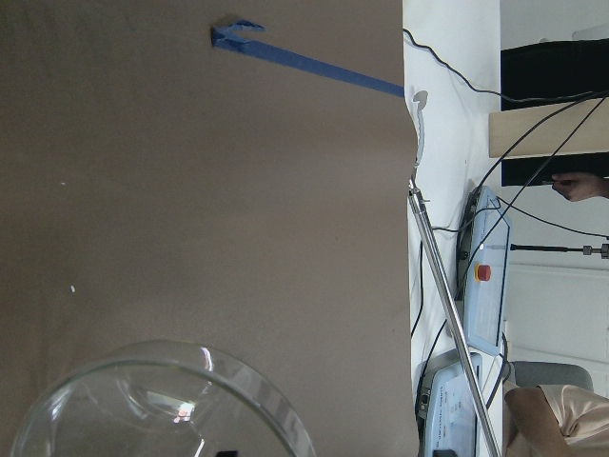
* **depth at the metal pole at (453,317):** 26.6 inches
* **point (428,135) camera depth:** 26.8 inches
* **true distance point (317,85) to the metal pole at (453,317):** 19.1 inches
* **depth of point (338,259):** 13.1 inches
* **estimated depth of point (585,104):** 31.5 inches
